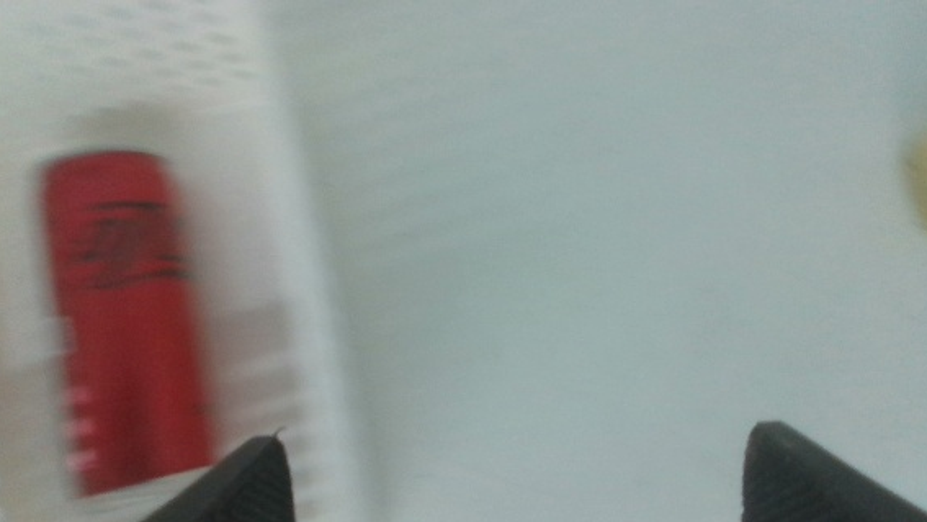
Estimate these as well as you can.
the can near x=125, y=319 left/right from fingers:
left 0.16 m
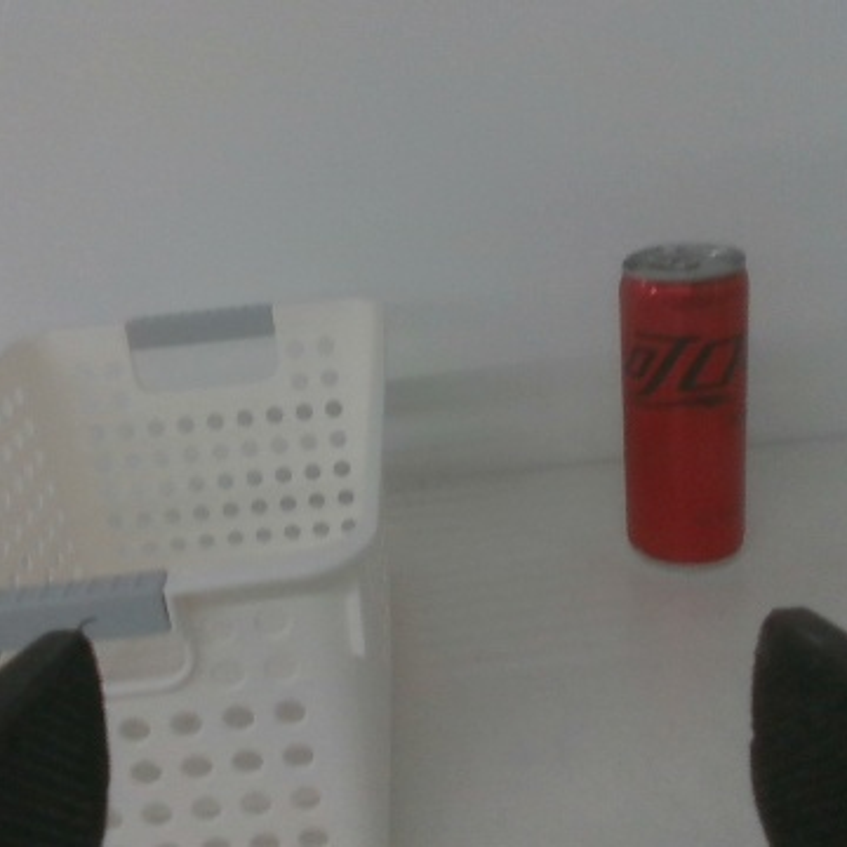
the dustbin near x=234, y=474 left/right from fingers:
left 0.09 m
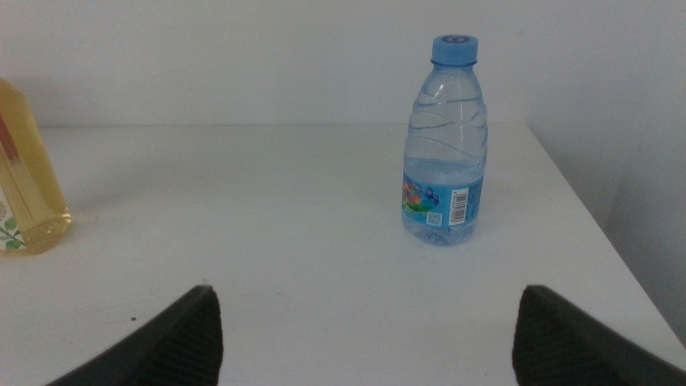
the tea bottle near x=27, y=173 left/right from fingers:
left 0.26 m
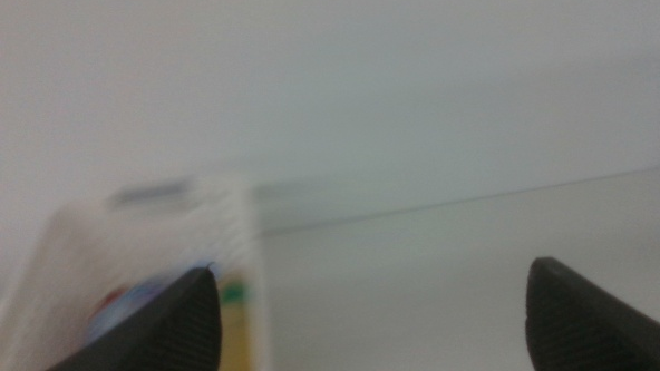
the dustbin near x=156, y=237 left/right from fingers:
left 0.20 m
